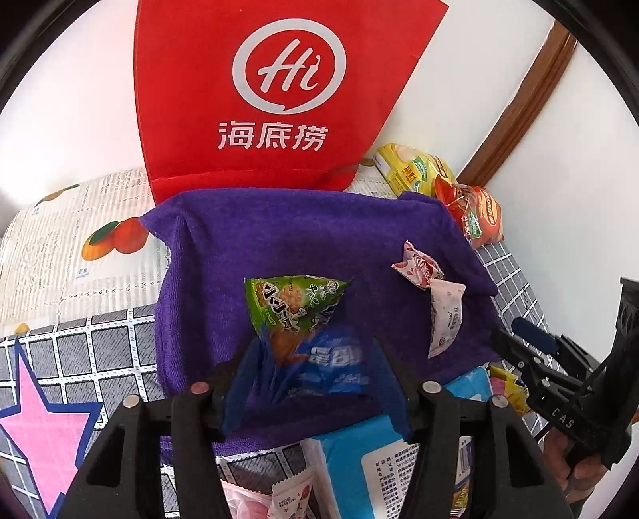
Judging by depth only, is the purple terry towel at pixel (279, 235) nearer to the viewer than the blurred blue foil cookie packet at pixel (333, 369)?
no

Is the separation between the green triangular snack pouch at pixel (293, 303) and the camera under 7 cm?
no

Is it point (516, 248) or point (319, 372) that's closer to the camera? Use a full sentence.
In the comparison between point (516, 248) and point (319, 372), the closer to the camera is point (319, 372).

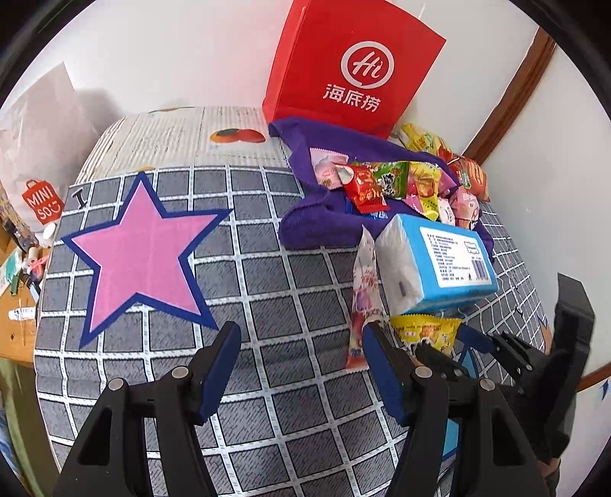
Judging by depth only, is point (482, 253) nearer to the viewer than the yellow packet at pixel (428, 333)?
no

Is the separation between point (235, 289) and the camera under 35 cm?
yes

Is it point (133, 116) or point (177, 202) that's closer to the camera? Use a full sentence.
In the comparison between point (133, 116) and point (177, 202), the closer to the camera is point (177, 202).

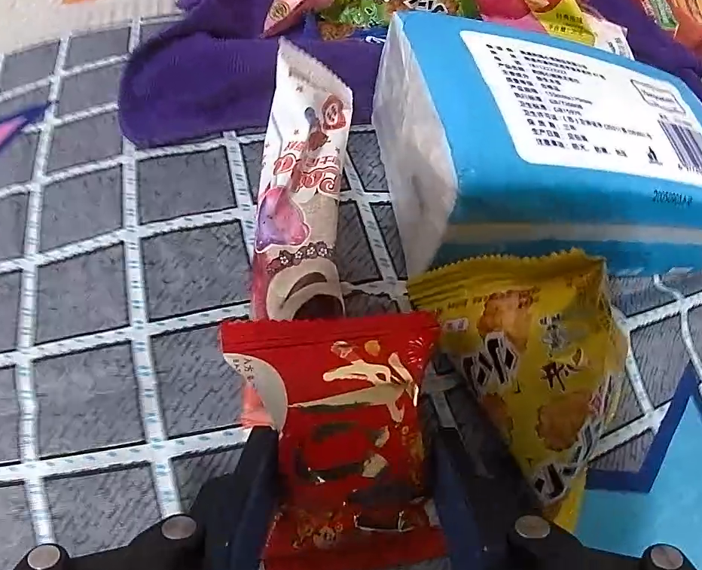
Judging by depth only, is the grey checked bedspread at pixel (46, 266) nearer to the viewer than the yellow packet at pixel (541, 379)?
no

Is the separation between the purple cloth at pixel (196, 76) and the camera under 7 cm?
no

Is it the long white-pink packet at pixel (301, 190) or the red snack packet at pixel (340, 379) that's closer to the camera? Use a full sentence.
In the comparison between the long white-pink packet at pixel (301, 190) and the red snack packet at pixel (340, 379), the closer to the camera is the red snack packet.

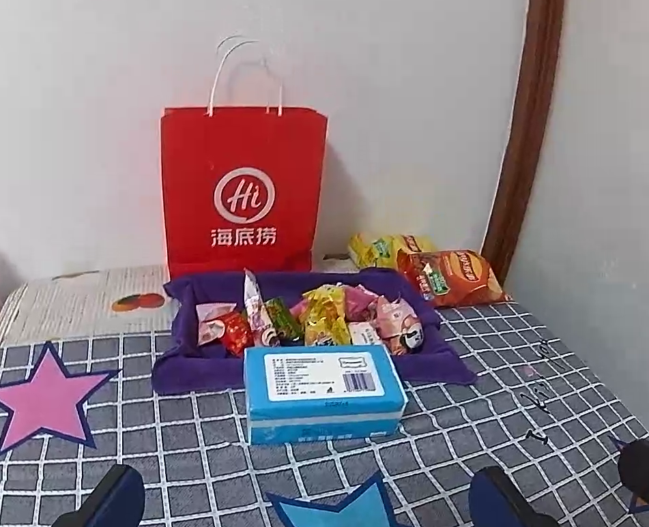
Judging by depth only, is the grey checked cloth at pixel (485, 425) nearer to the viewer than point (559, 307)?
yes

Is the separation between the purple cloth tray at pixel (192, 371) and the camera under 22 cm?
no

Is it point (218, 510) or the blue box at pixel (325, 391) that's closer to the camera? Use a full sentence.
In the comparison between point (218, 510) and the blue box at pixel (325, 391), the closer to the camera is point (218, 510).

